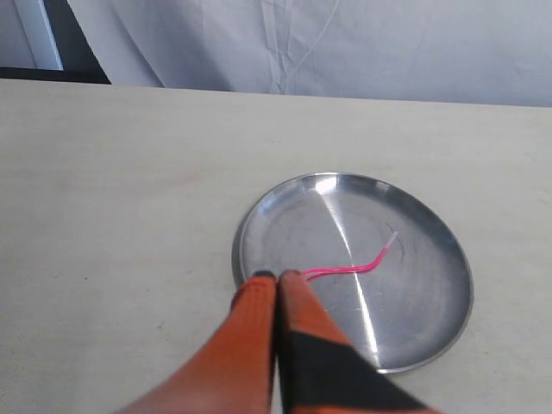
How far do you reckon the stick @ x=349, y=270 is from the surface at x=164, y=392?
Answer:
Estimated: 43.4 cm.
Is the stick @ x=349, y=270 more distant from the camera than 30 cm?
Answer:
yes
Tell me the distance between the camera and the surface at x=506, y=320.
Answer:
Looks like 46.3 cm.
Depth order question: does the surface at x=160, y=330 come after the surface at x=372, y=266 going away from the camera?
Answer:
no
